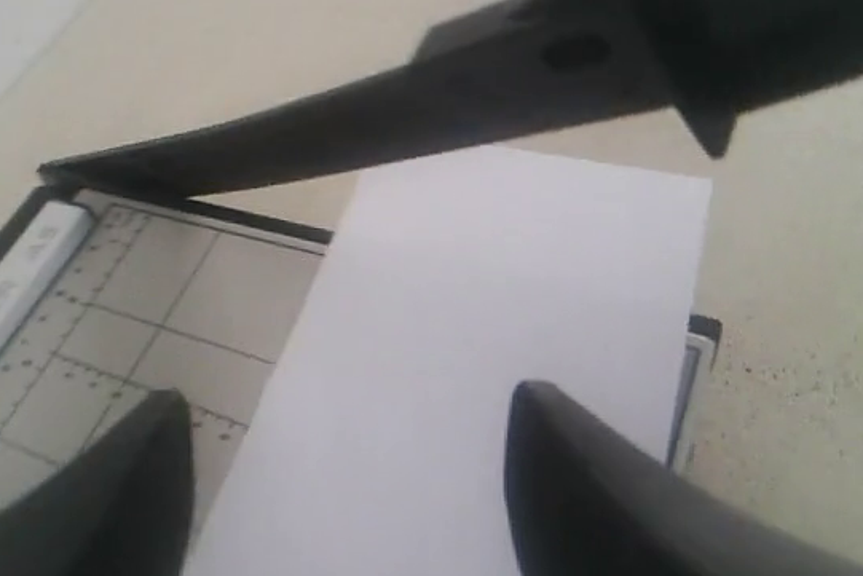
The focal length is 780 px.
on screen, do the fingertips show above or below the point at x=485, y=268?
below
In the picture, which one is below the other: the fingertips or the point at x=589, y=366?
the fingertips
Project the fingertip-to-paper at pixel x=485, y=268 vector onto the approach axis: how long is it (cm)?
11.8
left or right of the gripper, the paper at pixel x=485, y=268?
right
